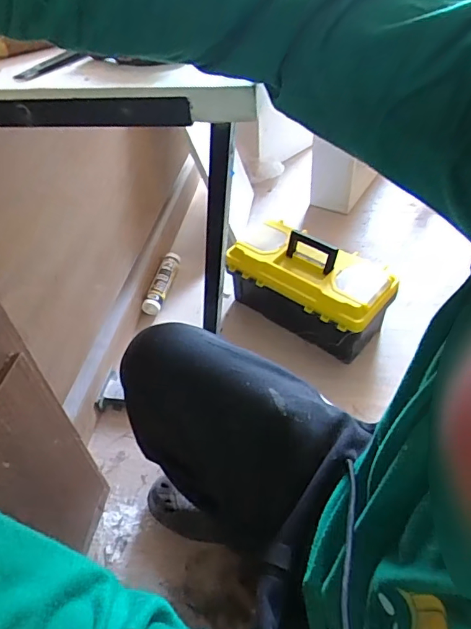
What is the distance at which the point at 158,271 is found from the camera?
4.321 feet

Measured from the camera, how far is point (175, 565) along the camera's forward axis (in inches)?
33.23

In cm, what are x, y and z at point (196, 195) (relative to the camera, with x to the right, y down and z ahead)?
(-11.9, -36.0, 140.5)

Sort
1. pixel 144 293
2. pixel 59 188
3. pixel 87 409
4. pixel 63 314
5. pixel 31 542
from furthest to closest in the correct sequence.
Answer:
pixel 144 293
pixel 87 409
pixel 63 314
pixel 59 188
pixel 31 542

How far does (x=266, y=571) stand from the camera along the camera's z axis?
0.463 meters

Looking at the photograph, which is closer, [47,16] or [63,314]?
[47,16]

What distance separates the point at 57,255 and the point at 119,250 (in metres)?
0.269

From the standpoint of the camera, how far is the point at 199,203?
143.7 centimetres

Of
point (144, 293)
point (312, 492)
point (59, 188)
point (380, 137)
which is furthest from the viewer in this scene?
point (144, 293)

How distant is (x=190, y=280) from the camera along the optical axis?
1.407 metres

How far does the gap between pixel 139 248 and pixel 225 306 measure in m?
0.281

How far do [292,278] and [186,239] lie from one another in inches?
17.58

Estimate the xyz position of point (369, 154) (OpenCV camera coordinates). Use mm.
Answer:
(93, -111, 323)

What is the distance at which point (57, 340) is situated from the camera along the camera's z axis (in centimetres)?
88.6

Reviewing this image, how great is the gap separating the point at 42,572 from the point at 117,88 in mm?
349

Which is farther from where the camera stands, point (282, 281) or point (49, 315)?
point (282, 281)

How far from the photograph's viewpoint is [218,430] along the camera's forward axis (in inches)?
21.51

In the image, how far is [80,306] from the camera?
952 mm

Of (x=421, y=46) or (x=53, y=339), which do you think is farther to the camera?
(x=53, y=339)

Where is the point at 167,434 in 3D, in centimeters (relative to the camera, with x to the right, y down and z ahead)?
(-8.1, 14.2, 55.0)

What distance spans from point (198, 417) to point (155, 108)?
33.1 cm

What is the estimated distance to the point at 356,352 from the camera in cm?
111.5

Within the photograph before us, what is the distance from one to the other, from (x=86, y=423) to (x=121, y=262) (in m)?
0.380
